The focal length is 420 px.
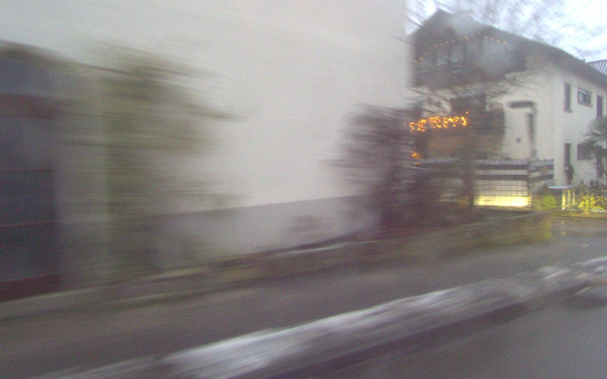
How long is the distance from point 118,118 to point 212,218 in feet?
6.08

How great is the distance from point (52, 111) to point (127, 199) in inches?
47.8

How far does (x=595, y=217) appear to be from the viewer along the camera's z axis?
15.0 meters

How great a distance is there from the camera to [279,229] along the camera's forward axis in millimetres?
6681

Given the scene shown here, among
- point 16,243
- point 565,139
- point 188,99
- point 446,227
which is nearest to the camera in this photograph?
point 16,243

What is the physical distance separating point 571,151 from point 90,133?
22342 millimetres

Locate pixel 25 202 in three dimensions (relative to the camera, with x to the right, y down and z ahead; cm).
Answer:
(-293, 13, 453)

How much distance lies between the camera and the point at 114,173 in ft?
15.4

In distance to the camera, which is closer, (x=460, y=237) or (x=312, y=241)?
(x=312, y=241)

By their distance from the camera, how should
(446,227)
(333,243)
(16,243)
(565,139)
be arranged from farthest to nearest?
(565,139) → (446,227) → (333,243) → (16,243)

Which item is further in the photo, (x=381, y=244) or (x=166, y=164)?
(x=381, y=244)

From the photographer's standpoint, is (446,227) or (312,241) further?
(446,227)

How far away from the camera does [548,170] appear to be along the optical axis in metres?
16.0

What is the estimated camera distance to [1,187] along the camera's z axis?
4.40 meters

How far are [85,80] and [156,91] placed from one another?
0.77m

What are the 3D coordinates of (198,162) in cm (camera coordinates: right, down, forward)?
(-139, -35, 570)

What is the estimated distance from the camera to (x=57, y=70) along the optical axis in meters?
4.60

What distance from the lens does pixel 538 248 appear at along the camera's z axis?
842 centimetres

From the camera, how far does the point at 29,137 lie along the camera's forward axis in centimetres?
454

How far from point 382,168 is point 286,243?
279cm

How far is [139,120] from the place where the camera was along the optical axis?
15.7ft

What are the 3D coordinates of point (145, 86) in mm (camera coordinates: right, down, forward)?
(-1705, -1064, 4581)

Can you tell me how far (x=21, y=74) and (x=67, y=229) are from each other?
1647 millimetres
